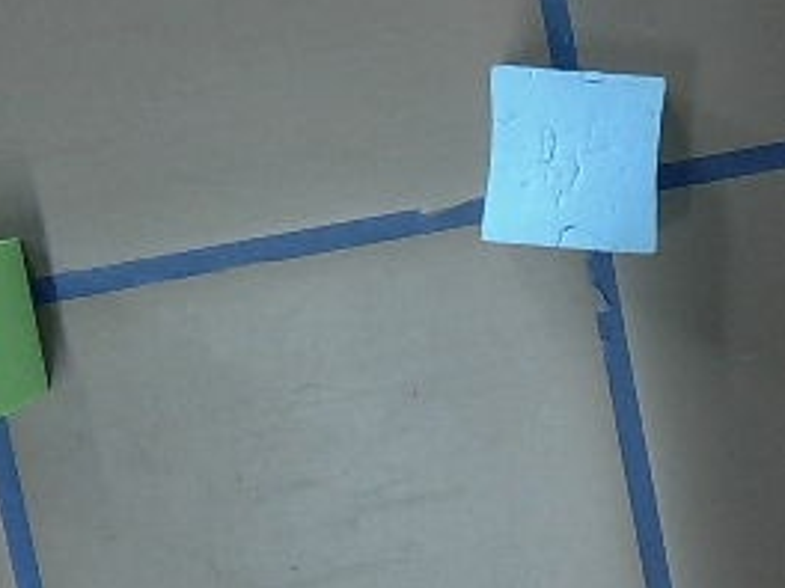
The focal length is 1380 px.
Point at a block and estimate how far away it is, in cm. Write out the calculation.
Position in the image: (578, 132)
Endpoints: (568, 249), (579, 74)
Size in pixels = sqrt((579 - 568)^2 + (249 - 74)^2) = 175 px
True size: about 5.9 cm
Distance = focal length * true size / size in pixels = 1380 * 5.9 / 175 = 46.5 cm
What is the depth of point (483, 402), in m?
0.529
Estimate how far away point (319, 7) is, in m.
0.518
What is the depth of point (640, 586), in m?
0.534
